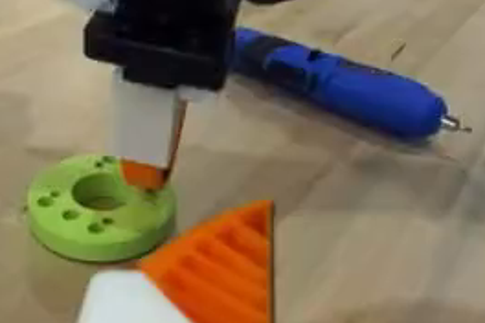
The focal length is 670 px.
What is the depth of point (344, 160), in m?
0.510
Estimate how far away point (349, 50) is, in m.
0.668
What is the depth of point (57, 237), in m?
0.378
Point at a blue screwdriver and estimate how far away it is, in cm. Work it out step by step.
Location: (381, 100)
Edge pixels: (341, 114), (357, 65)
Apparent span = sqrt((357 - 341)^2 + (114 - 65)^2) = 52 px
Physical span ≈ 4.1 cm
Distance from the camera = focal length * physical span / apparent span = 670 * 4.1 / 52 = 52.8 cm
